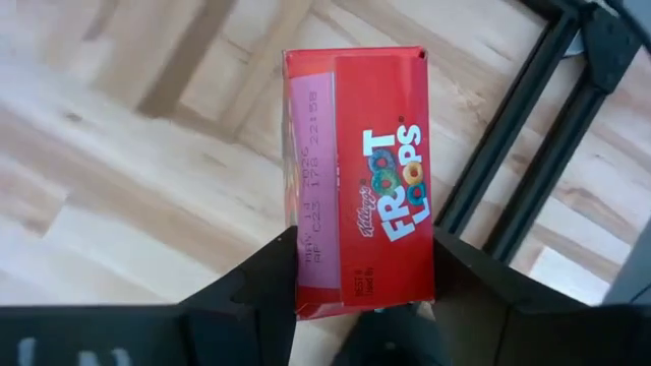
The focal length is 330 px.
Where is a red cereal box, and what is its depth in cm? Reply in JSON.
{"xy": [356, 125], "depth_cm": 8.3}
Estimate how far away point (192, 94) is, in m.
0.253
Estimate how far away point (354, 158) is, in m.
0.083
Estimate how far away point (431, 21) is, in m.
0.286
